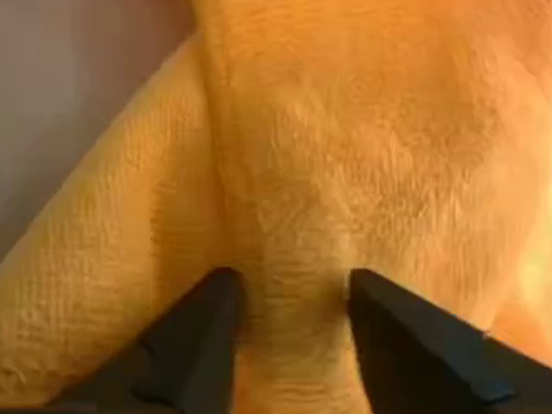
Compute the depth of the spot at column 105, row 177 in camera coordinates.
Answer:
Estimated at 10.6 centimeters.
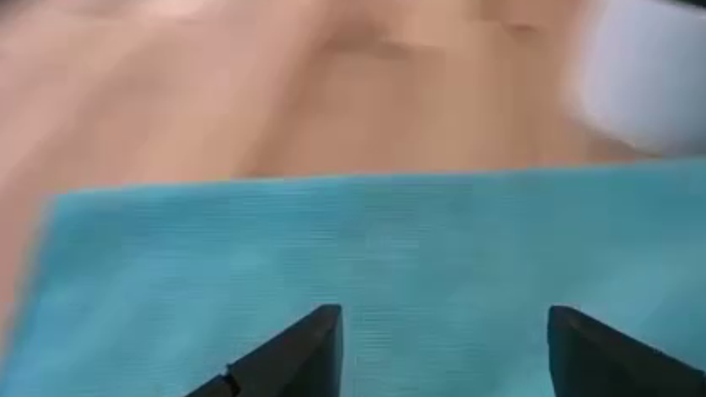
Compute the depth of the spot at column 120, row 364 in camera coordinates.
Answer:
Estimated at 19.1 centimeters.
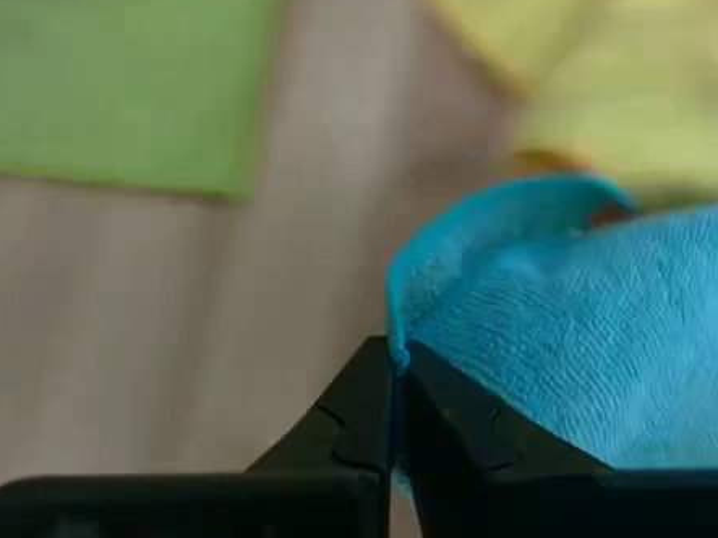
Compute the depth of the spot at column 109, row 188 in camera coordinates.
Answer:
Estimated at 19.5 centimeters.
